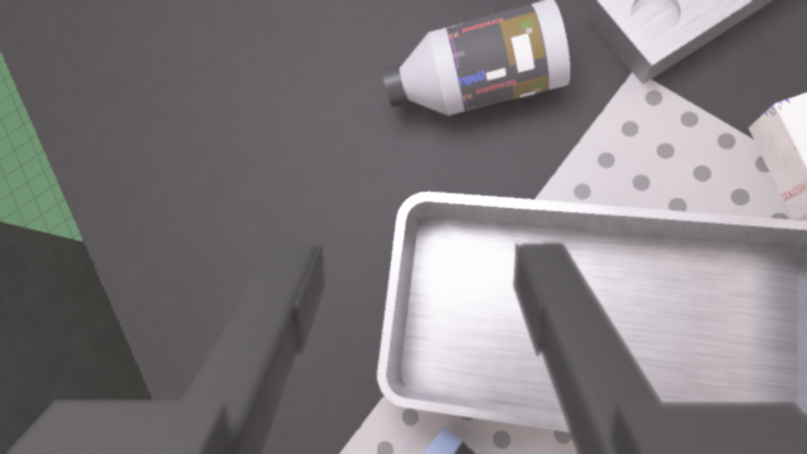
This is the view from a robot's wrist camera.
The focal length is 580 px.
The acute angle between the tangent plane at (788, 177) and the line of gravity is 0 deg.
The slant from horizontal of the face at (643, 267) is 0 deg.
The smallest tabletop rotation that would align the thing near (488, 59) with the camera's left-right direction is 11 deg.
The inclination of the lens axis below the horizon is 74 deg.
